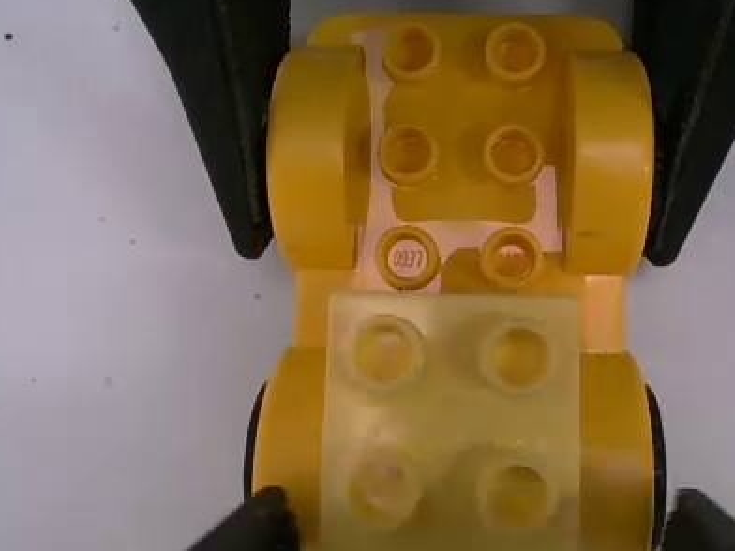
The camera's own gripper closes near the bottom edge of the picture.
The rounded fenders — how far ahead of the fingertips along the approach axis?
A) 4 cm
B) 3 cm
B) 3 cm
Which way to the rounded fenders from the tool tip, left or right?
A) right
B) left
B) left
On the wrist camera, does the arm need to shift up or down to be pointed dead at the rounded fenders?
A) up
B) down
A) up
